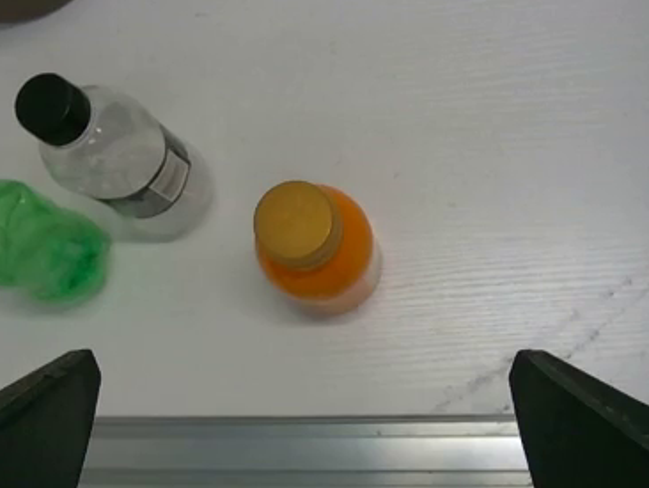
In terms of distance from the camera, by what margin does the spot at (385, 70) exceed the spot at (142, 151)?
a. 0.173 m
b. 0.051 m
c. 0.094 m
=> c
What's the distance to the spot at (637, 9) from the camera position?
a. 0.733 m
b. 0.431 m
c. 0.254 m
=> b
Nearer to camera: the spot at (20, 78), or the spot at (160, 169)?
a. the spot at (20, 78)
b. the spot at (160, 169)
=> b
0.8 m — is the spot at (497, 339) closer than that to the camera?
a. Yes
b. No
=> a
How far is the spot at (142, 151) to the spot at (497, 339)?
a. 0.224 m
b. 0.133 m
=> a
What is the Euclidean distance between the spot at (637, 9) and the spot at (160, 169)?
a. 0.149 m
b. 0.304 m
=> b
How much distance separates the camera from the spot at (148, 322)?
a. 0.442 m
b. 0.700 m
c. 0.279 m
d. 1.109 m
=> a
